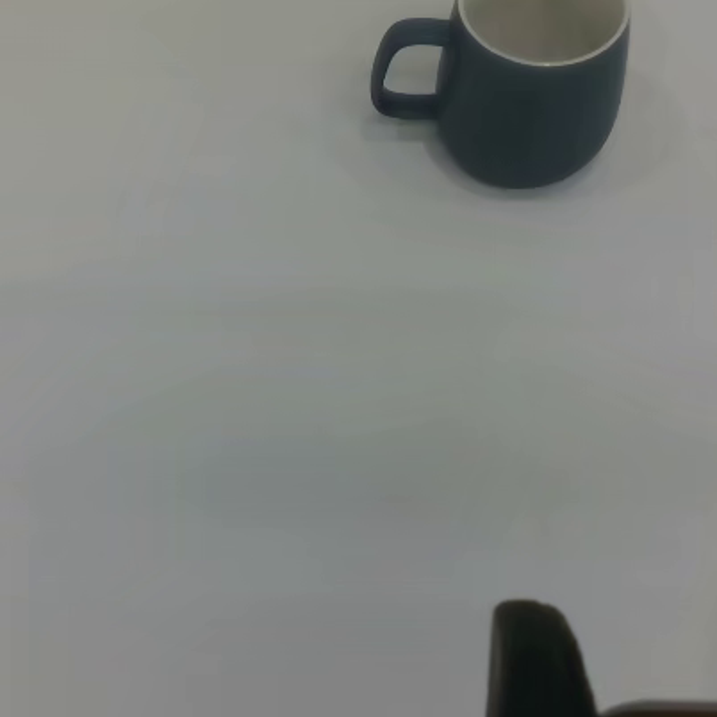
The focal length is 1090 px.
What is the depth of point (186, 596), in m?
0.469
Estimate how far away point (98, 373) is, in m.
0.516
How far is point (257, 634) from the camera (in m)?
0.462
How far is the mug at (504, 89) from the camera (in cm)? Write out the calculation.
True size ≈ 12.5 cm
Edges: (371, 89), (621, 89)
Size in pixels = 621 − 371 = 250 px
Distance from the camera = focal length × true size / size in pixels = 1090 × 12.5 / 250 = 54.5 cm
